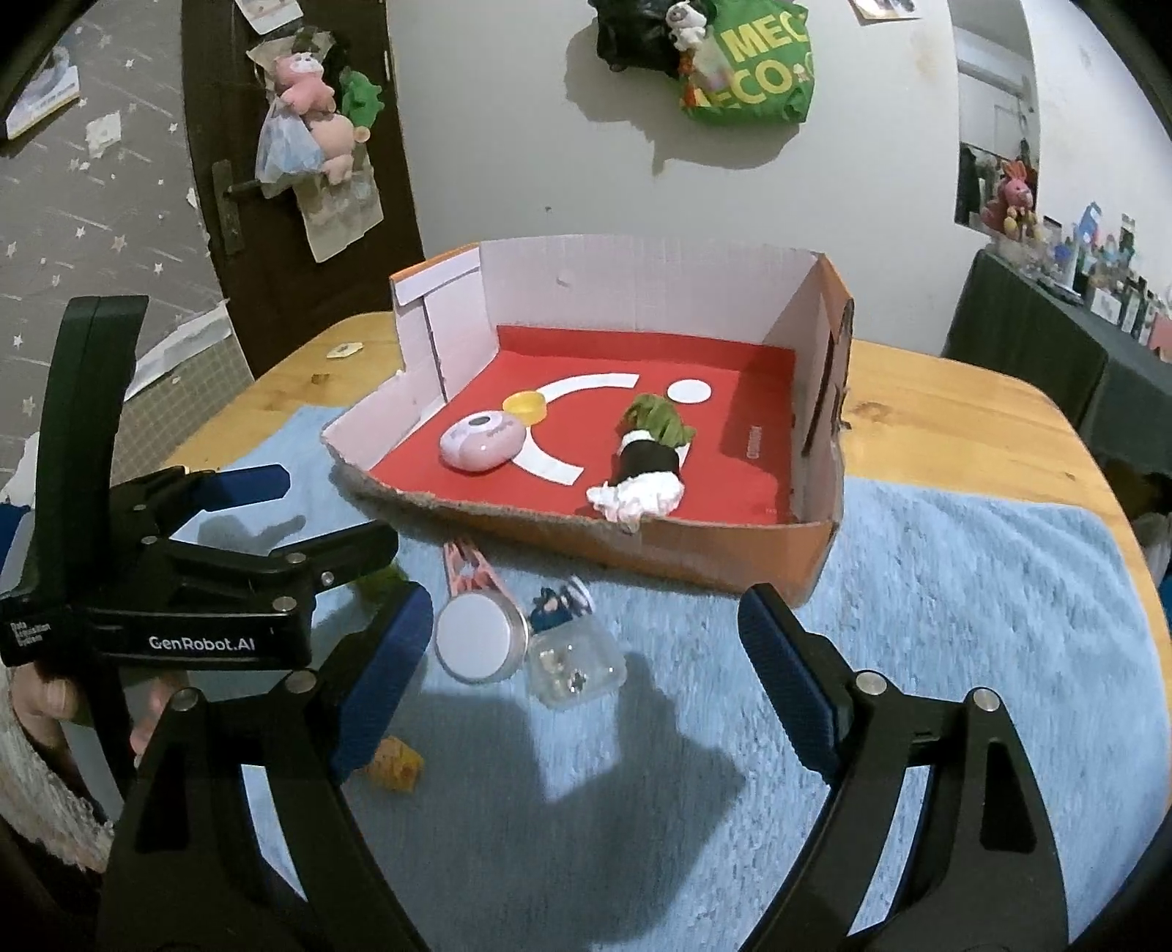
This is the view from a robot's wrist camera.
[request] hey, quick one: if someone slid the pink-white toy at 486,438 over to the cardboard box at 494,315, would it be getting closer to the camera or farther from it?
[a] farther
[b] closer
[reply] a
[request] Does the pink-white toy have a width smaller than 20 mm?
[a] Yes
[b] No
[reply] b
